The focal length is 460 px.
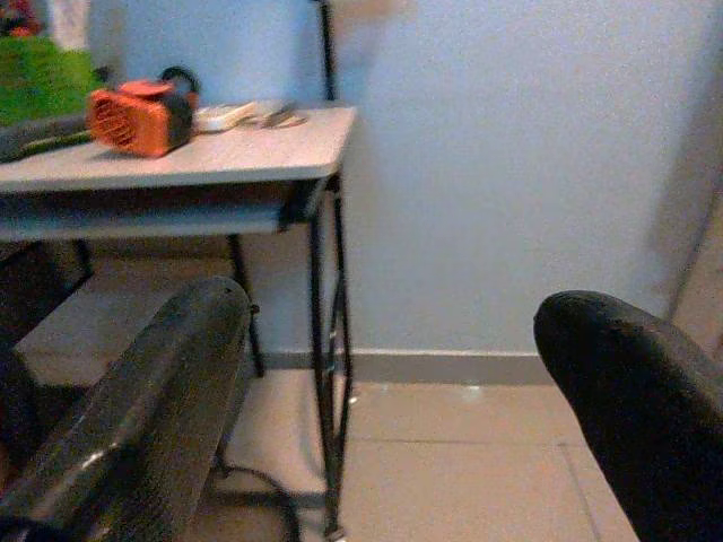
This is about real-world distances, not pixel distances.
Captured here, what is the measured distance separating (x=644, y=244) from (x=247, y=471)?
3.020 feet

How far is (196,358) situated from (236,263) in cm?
88.0

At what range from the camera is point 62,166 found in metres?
0.497

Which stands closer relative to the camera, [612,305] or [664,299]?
[612,305]

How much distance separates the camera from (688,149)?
2.716 feet

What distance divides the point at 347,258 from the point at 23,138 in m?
0.607

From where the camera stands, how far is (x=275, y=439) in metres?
0.958

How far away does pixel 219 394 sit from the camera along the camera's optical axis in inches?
3.20

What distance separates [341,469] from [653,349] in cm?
93.2

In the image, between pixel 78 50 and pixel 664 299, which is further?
pixel 664 299

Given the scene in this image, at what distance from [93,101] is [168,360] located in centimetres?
52.8

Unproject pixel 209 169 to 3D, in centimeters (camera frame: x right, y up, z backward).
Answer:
(-14.8, 9.6, -44.5)

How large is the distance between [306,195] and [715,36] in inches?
29.32

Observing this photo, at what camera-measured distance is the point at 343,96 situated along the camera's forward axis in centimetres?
83.3

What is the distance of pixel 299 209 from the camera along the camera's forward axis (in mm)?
528

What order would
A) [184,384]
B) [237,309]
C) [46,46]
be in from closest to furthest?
[184,384]
[237,309]
[46,46]

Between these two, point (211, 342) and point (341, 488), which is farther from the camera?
point (341, 488)

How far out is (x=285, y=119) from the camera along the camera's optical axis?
2.141 feet

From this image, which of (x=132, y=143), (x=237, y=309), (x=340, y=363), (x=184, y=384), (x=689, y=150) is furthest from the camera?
(x=340, y=363)

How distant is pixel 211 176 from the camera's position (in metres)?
0.446

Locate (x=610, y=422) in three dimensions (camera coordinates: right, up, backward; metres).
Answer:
(0.042, -0.026, -0.077)

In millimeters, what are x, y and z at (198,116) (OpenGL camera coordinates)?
(-220, 204, -612)

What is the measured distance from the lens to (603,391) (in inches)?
3.06
